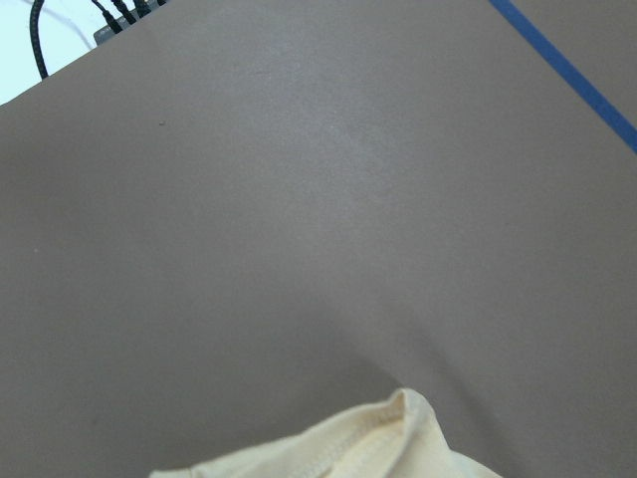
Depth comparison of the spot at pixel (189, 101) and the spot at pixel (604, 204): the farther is the spot at pixel (189, 101).
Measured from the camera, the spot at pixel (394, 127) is 267mm away.
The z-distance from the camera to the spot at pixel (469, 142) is 260mm.
